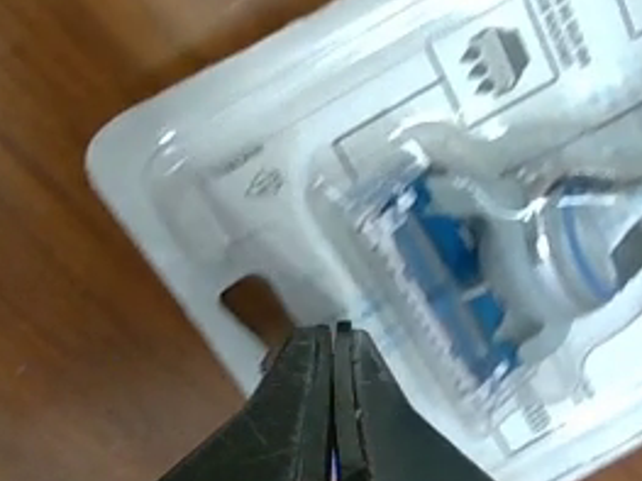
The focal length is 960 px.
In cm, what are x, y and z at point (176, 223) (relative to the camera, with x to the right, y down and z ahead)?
(-2.1, -0.3, 14.2)

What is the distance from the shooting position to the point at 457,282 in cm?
14.5

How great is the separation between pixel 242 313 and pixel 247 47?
4.2cm

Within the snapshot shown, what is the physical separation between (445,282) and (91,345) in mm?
55

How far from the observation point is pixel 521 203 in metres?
0.14

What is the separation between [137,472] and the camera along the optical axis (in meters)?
0.16

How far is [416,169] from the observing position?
0.14 meters

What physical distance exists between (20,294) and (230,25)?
50 millimetres

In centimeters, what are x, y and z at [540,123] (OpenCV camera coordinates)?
(3.3, -1.8, 14.6)

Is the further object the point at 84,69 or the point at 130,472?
the point at 130,472

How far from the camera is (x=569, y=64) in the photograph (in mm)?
143

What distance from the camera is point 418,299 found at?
14.5cm

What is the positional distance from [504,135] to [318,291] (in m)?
0.04

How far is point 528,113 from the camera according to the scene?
145 millimetres

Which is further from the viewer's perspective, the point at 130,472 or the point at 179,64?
the point at 130,472

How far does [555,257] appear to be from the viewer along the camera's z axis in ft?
0.46

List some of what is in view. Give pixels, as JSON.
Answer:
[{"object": "clear blister-pack razor", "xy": [616, 191]}]
